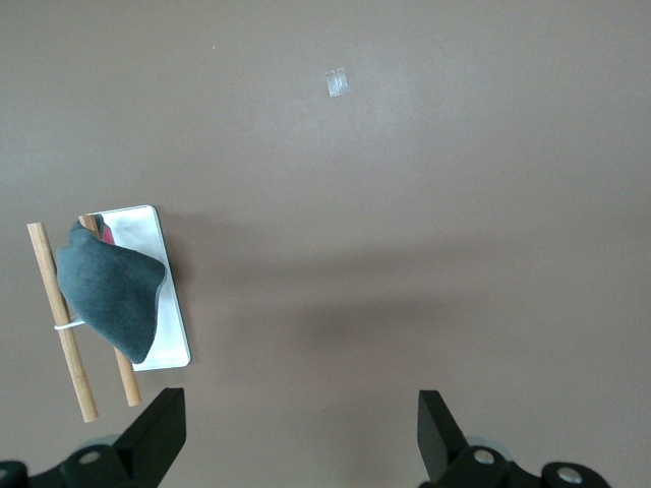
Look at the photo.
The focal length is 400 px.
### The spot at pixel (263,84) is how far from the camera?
Around 19.6 inches.

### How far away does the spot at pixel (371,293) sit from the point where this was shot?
Around 21.3 inches.

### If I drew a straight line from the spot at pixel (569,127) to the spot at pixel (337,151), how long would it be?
Around 11.2 inches.

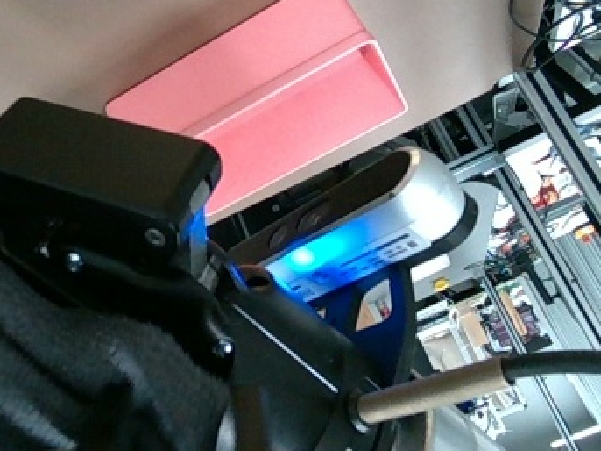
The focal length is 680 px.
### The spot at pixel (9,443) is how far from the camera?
Around 5.9 inches.

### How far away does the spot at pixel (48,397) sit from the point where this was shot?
Around 6.1 inches.

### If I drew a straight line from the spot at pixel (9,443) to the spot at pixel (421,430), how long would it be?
Around 5.3 inches.

